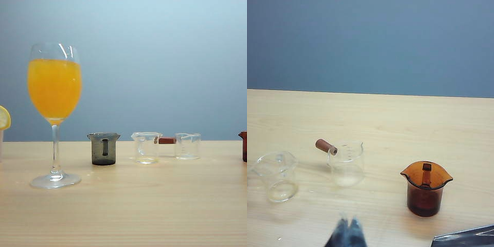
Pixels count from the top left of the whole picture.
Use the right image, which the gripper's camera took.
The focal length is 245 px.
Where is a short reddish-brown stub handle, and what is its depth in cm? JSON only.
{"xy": [327, 147], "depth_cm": 44.1}
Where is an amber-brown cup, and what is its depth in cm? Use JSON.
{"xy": [426, 188], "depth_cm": 33.1}
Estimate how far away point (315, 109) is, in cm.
67.5
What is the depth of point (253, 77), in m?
0.962
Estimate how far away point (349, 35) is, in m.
0.841
